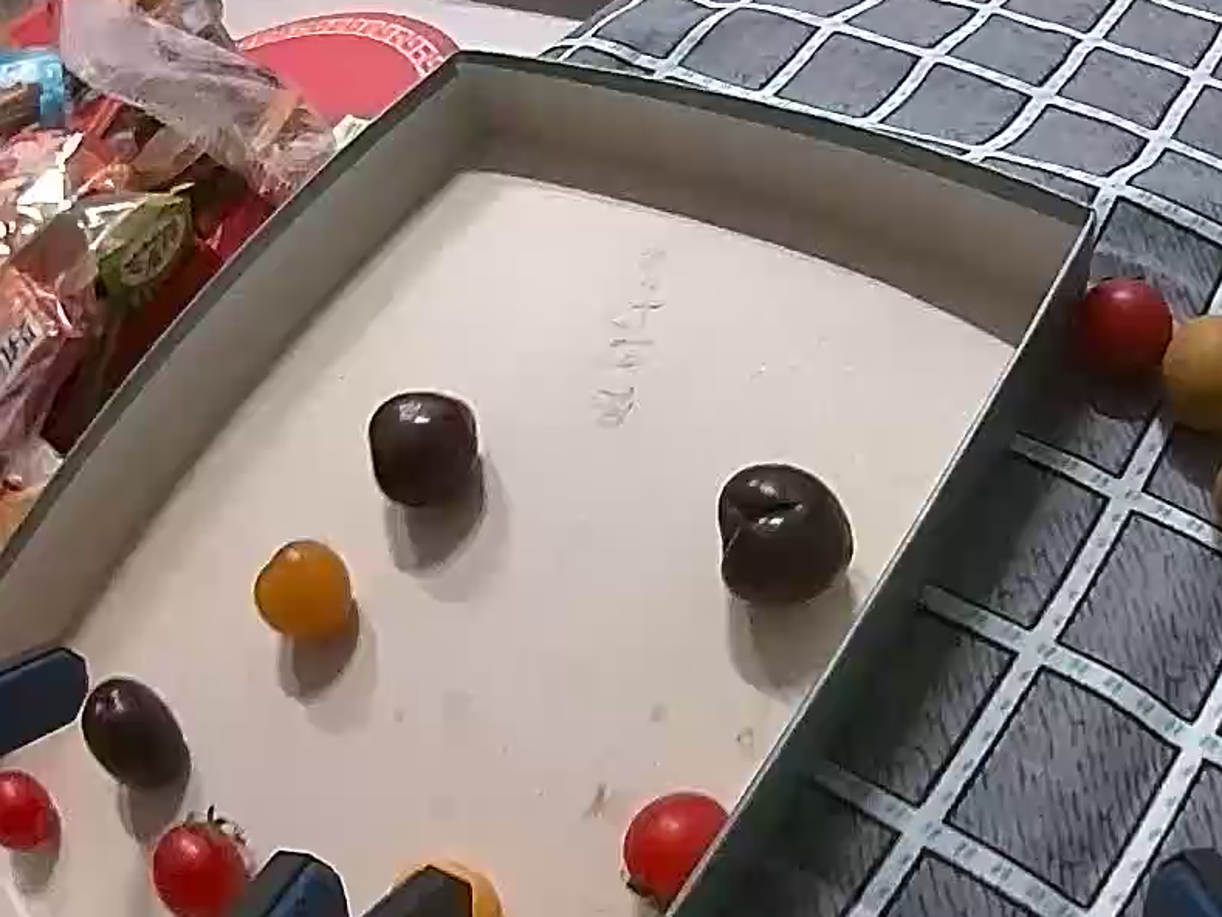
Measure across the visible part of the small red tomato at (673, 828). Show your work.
Actual span: about 2.1 cm
Edge pixels: (633, 889), (697, 794)
Span in pixels = sqrt((697 - 633)^2 + (889 - 794)^2) = 115 px
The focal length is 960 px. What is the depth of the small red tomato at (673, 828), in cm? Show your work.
Distance = focal length * actual span / span in pixels = 960 * 2.1 / 115 = 17.5 cm
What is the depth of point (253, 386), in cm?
25.8
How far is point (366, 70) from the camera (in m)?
0.706
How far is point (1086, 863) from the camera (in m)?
0.168
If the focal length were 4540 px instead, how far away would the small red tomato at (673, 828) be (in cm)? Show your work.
Distance = focal length * actual span / span in pixels = 4540 * 2.1 / 115 = 82.9 cm
